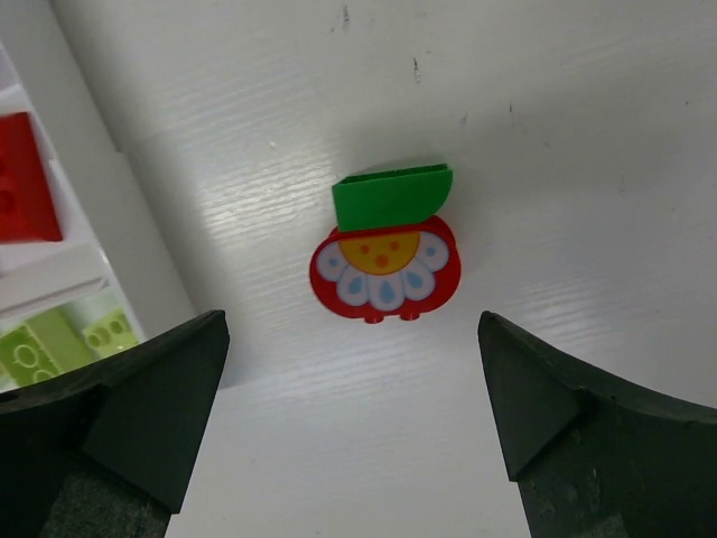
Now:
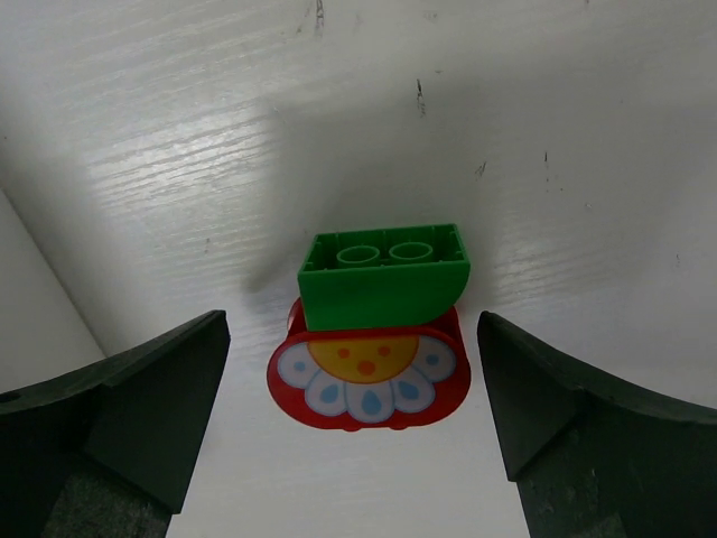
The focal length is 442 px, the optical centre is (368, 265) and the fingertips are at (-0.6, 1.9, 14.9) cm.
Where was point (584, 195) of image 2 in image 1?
[542, 135]
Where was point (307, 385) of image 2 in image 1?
[338, 278]
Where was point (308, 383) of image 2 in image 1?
[339, 277]
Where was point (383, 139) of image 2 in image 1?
[392, 101]
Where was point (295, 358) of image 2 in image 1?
[330, 254]
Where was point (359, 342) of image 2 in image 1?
[376, 239]
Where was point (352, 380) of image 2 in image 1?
[372, 272]
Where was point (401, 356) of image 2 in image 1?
[407, 250]
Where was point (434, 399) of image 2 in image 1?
[434, 287]
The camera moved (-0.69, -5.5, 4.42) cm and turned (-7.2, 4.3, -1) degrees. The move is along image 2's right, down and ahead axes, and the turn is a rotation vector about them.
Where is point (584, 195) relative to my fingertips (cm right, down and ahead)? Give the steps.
In image 1: (542, 135)
Lens distortion: small
Corrected for the turn = (542, 135) rotated by (7.2, -4.3, 1) degrees = (514, 79)
Parallax in y = 79 - 195 = -116 px
Pixels from centre = 79 - 265 = -186 px
Depth = (focal length · move down - pixels from centre · move ahead) / parallax = (442 · (-5.5) - (-186) · 4.42) / (-116) = (-2431 - (-822.12)) / (-116) = -1608.88 / (-116) = 13.9 cm
Right of the camera = (x - centre x) · depth / focal length = (584 - 368) · 13.9 / 442 = 6.8 cm
Down from the camera = (y - centre y) · depth / focal length = (195 - 265) · 13.9 / 442 = -2.2 cm
From the fingertips = (right, down, depth) - fingertips = (6.8, -2.2, 13.9) - (-0.6, 1.9, 14.9) = (7.4, -4.1, -1.0) cm
If I closed now, would that point be between the fingertips? no
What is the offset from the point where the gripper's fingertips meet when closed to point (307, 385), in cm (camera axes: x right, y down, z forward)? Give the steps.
In image 1: (338, 278)
Lens distortion: small
Corrected for the turn = (338, 278) rotated by (7.2, -4.3, 1) degrees = (304, 221)
Parallax in y = 221 - 385 = -164 px
Pixels from centre = 221 - 265 = -44 px
Depth = (focal length · move down - pixels from centre · move ahead) / parallax = (442 · (-5.5) - (-44) · 4.42) / (-164) = (-2431 - (-194.48)) / (-164) = -2236.52 / (-164) = 13.6 cm
Right of the camera = (x - centre x) · depth / focal length = (307 - 368) · 13.6 / 442 = -1.9 cm
Down from the camera = (y - centre y) · depth / focal length = (385 - 265) · 13.6 / 442 = 3.7 cm
From the fingertips = (right, down, depth) - fingertips = (-1.9, 3.7, 13.6) - (-0.6, 1.9, 14.9) = (-1.3, 1.8, -1.3) cm
If I closed now, would that point be between the fingertips? yes
